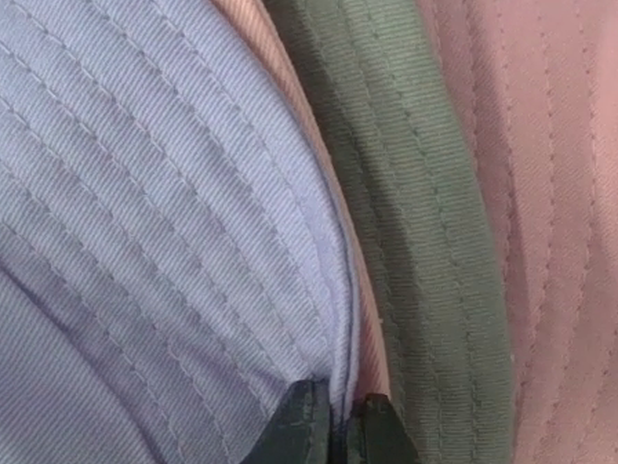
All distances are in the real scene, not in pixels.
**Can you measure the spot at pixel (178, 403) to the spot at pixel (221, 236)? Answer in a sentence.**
It comes to 0.028 m.

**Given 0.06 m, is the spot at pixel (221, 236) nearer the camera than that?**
No

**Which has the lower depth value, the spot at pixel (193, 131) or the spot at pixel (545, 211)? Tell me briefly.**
Looks like the spot at pixel (193, 131).

